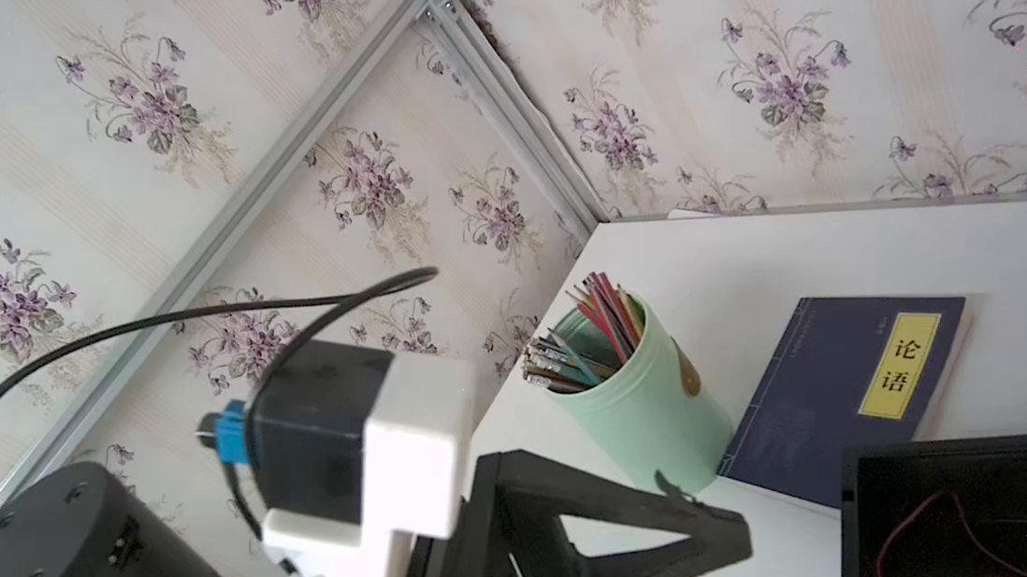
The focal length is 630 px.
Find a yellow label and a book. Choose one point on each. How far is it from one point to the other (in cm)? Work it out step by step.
Yellow label: pixel (906, 366), depth ≈ 48.4 cm
Book: pixel (813, 397), depth ≈ 52.2 cm
Offset across the image ≈ 5.6 cm
Depth offset = 52.2 − 48.4 = 3.8 cm
Straight-line distance = √(offset across the image² + depth offset²) = √(5.6² + 3.8²) = 6.8 cm
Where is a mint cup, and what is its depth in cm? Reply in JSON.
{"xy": [646, 425], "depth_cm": 50.7}
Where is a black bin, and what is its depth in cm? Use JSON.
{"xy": [976, 449], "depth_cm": 36.5}
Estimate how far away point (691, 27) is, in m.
0.63
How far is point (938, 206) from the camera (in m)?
0.56
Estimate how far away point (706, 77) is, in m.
0.66
